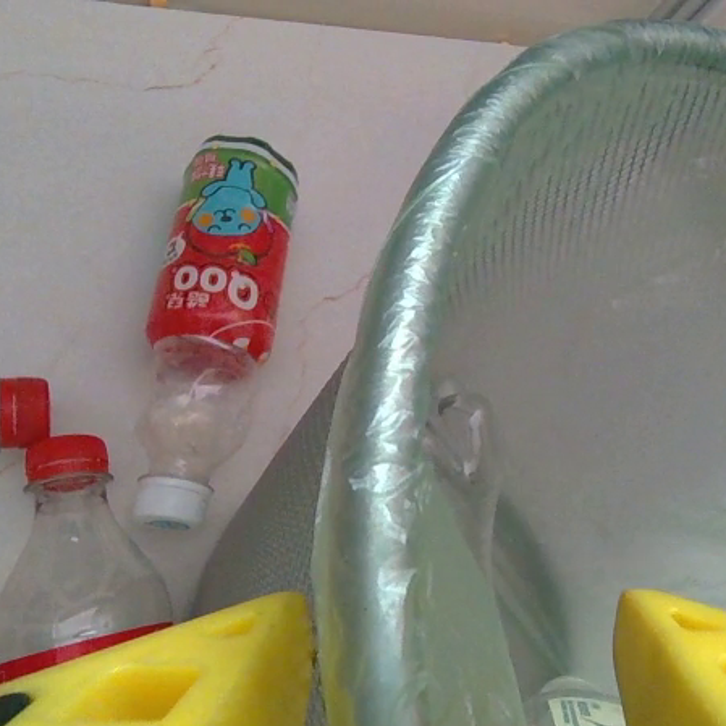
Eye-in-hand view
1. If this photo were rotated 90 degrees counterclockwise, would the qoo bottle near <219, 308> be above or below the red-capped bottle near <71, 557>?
Above.
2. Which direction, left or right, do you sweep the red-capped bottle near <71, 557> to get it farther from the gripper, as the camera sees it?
Left.
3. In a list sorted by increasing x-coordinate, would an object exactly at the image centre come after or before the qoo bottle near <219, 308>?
After.
